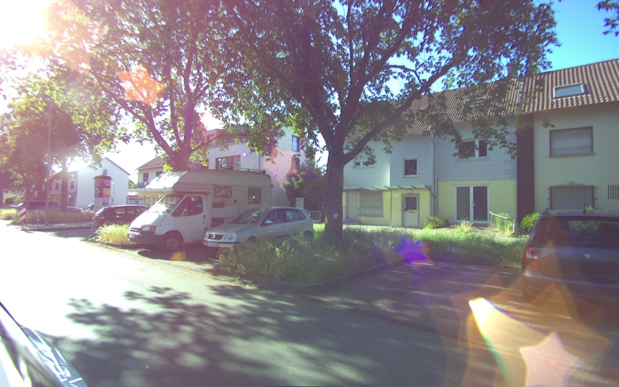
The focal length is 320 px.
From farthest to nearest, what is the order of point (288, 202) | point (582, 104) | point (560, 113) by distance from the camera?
point (288, 202) → point (560, 113) → point (582, 104)

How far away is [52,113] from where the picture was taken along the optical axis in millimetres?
24001

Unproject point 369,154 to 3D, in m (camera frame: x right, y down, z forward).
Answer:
(1.85, -1.05, 9.17)

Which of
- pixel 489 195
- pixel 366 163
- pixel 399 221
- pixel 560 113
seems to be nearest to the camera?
pixel 366 163

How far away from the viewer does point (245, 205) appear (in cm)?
1230

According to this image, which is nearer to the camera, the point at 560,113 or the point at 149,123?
the point at 149,123

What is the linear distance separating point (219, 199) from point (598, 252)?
9976mm

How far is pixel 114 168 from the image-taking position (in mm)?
65557

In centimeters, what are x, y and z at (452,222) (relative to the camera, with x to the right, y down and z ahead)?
(928, 182, 2014)

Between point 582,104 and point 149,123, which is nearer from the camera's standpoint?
point 149,123

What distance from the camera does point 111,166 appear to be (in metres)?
65.2

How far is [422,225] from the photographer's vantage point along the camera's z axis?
20.7m

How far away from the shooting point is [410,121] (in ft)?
38.0

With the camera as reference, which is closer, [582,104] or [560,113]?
[582,104]

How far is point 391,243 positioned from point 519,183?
1343 cm

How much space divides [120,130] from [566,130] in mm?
23312

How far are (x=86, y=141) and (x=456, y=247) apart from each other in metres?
27.4

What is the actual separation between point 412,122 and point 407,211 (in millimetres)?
11005

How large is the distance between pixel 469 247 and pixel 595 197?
11.6m

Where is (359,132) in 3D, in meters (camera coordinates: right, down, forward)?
(1.97, -2.11, 11.58)

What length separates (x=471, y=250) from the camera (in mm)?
9135

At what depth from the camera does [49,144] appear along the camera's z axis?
81.2 feet

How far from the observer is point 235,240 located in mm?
8651
